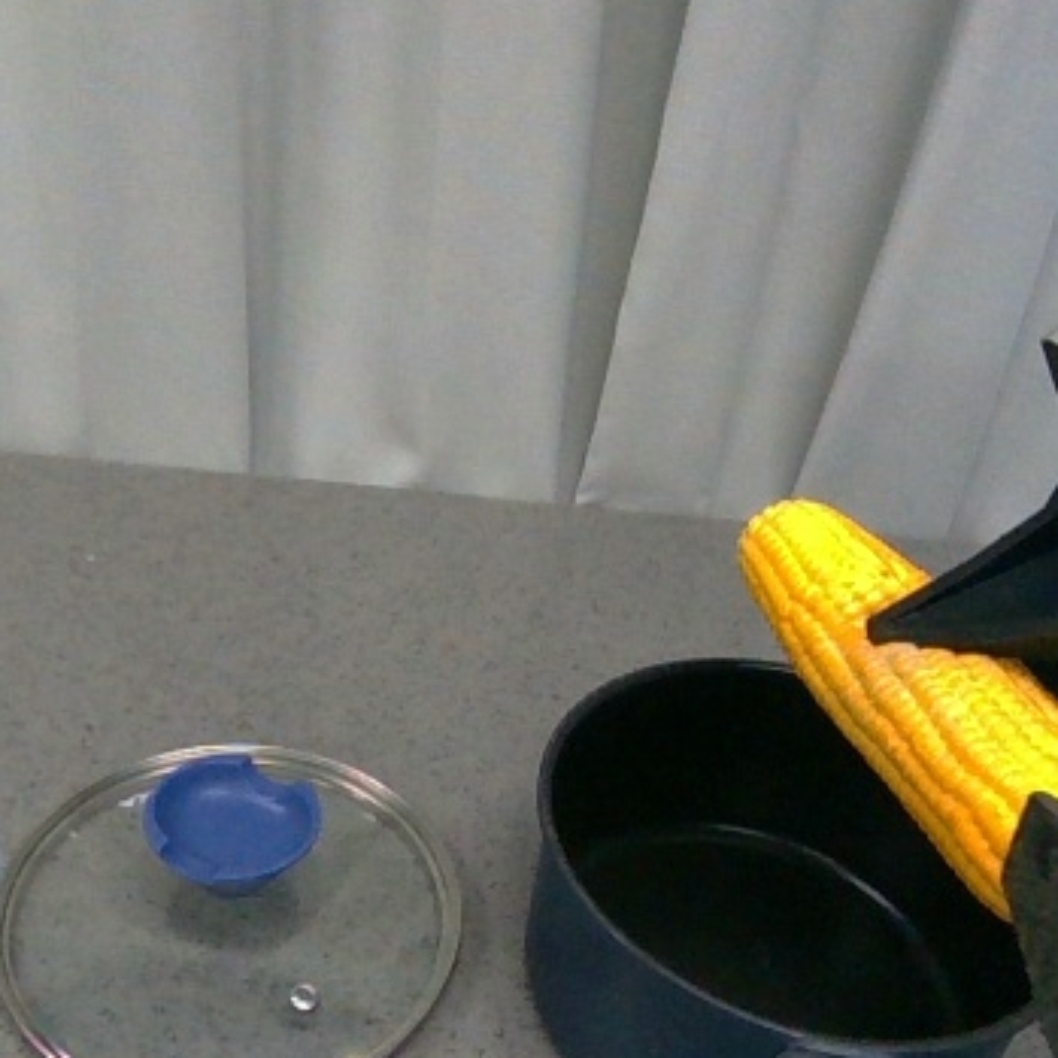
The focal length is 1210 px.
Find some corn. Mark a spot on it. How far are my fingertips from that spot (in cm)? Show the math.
Where the fingertips would meet: pixel (503, 828), depth ~ 10.2 cm
Corn: pixel (965, 738), depth ~ 28.4 cm
Forward = object depth - fingertip depth = 28.4 - 10.2 = 18.2 cm
Right of the fingertips ~ 12.8 cm
Down from the fingertips ~ 1.2 cm
Straight-line distance = sqrt(forward**2 + right**2 + down**2) = sqrt(18.2**2 + 12.8**2 + 1.2**2) = 22.3 cm
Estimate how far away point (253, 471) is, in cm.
74.7
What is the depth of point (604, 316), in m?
0.674
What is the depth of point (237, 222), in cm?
65.1
